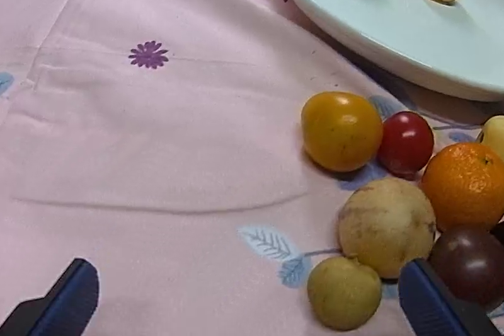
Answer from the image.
- Which way, right or left in the image, would the dark purple fruit at pixel (469, 260) be shoved if the yellow tomato at pixel (343, 126) were pushed straight into it?
A) left
B) right
- B
- Which half of a non-mirrored copy of this photo contains the yellow tomato at pixel (343, 126), left or right?
A) right
B) left
- A
